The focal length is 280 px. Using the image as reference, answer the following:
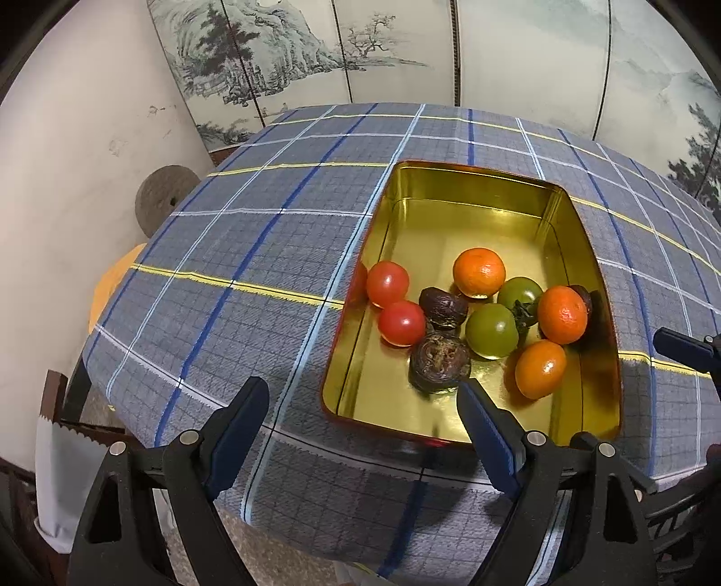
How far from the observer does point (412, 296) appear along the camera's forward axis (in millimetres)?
213

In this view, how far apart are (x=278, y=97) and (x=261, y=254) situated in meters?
1.202

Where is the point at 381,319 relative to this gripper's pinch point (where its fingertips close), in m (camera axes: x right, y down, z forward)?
(0.014, -0.025, 0.050)

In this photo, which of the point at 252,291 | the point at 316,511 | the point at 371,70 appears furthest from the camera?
the point at 371,70

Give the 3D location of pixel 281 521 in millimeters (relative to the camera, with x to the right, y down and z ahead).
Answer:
(-52, 141, 135)

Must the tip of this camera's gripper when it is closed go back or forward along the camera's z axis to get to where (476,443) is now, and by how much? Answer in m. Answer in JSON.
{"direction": "back", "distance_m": 0.044}

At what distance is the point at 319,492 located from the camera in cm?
14.4

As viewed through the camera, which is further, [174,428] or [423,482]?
[174,428]

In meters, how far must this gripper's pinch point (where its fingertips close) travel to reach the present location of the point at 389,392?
0.054

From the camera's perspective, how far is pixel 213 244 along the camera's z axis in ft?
0.959

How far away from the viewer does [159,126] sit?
3.266 feet

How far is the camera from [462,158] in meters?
0.324

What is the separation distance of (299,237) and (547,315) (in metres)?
0.232

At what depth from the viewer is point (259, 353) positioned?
8.09 inches

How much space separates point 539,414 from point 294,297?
0.695 ft

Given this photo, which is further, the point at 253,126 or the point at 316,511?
the point at 253,126

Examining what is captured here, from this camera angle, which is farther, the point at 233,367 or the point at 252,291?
the point at 252,291

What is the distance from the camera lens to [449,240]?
9.48 inches

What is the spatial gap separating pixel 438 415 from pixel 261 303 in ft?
0.559

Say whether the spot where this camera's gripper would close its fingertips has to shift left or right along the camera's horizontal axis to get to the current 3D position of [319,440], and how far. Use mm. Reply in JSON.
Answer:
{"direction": "left", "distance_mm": 27}

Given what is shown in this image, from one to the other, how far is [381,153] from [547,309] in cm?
31.3

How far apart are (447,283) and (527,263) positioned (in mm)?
83

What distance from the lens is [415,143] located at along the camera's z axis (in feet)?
1.191

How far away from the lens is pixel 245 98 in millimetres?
999

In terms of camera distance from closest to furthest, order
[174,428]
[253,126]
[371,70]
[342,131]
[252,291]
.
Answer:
1. [174,428]
2. [252,291]
3. [342,131]
4. [371,70]
5. [253,126]

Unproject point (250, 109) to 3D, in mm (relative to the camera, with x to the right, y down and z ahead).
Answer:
(-559, -989, 1058)

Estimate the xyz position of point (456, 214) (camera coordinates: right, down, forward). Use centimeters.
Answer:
(9.6, -9.1, 25.8)
